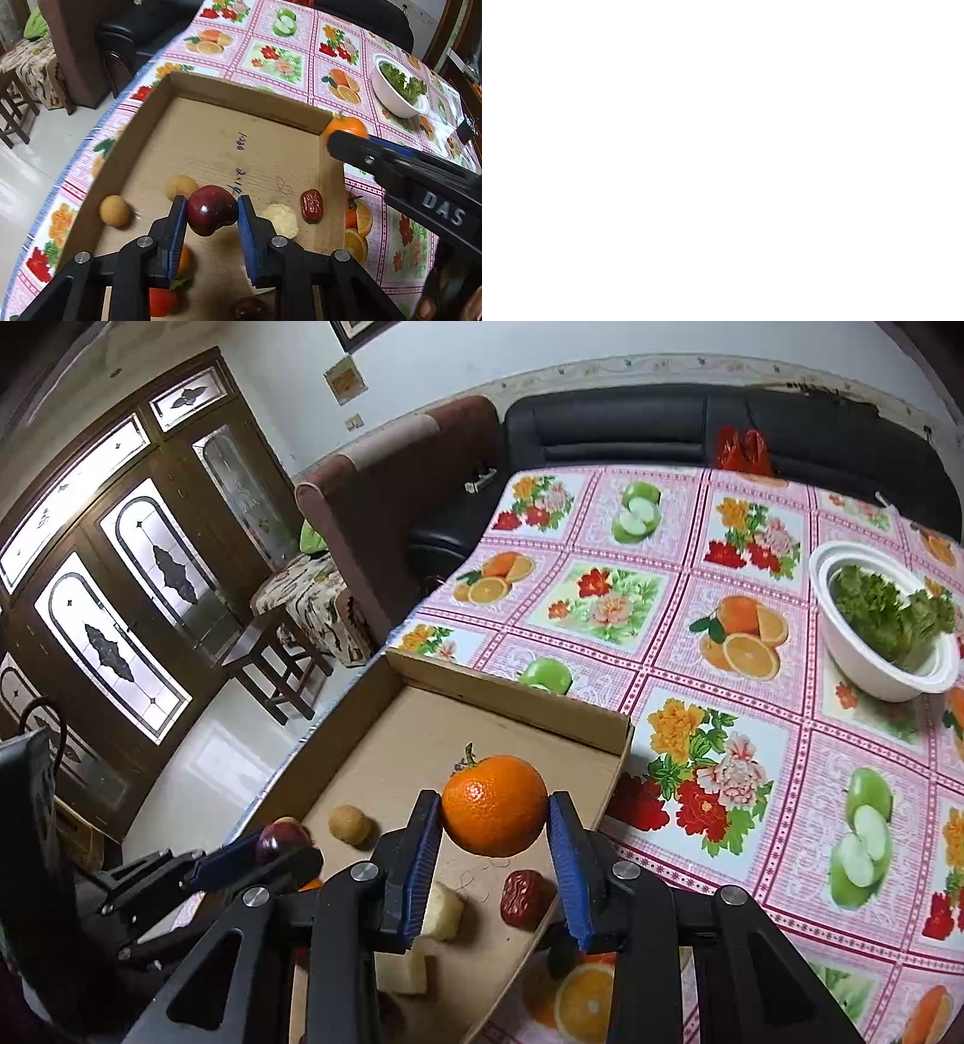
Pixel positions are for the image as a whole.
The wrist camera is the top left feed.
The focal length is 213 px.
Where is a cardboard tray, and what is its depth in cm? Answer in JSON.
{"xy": [239, 101], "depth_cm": 24.1}
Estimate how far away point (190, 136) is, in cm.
22.8
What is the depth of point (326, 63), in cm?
32.9
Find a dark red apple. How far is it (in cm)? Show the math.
Position in the image: (211, 209)
Edges: (199, 187), (220, 228)
Size in the image = √((220 − 199)² + (228 − 187)²) = 46 px
Physical size ≈ 2.5 cm
Distance from the camera = focal length × physical size ÷ size in the image = 213 × 2.5 ÷ 46 = 11.6 cm
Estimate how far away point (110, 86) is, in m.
1.315
